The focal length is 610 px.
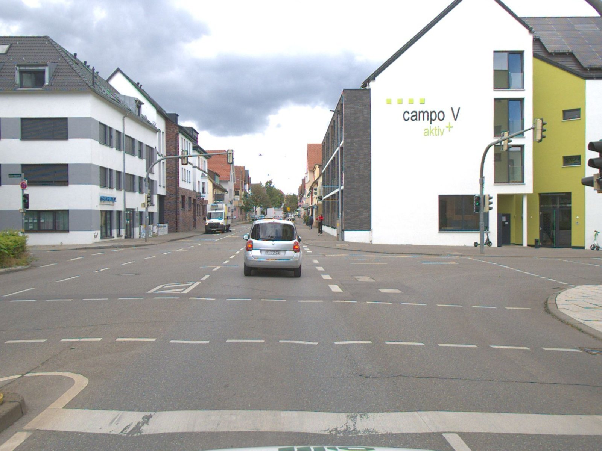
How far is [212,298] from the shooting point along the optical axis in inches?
486

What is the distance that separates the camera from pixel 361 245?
1402 inches

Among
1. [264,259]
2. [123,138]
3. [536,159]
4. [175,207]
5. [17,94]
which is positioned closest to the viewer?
[264,259]

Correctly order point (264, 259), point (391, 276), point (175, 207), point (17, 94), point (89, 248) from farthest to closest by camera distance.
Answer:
point (175, 207)
point (17, 94)
point (89, 248)
point (391, 276)
point (264, 259)

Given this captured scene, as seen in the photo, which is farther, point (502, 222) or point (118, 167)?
point (118, 167)

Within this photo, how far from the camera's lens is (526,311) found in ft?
38.3

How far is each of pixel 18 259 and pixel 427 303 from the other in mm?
17174

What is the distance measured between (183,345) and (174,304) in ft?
12.4

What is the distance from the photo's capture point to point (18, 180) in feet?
124

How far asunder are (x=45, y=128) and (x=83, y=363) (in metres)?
34.9

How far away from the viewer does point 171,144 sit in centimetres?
6071

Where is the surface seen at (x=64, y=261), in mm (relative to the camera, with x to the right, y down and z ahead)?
(-10373, 1510, 26562)

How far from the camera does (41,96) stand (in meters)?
37.8

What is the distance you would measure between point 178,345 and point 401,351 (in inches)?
110

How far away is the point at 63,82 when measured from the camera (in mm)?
37972

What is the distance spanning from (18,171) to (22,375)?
3522cm

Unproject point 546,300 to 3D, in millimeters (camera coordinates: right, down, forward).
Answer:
(5346, 1560, 13289)

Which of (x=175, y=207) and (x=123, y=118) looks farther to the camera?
(x=175, y=207)

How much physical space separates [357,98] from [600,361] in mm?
33508

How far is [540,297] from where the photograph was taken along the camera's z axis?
13786mm

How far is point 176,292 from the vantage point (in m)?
13.2

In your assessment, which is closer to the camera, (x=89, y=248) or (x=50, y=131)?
(x=89, y=248)

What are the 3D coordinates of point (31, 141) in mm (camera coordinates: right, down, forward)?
(-16877, -5034, 37861)
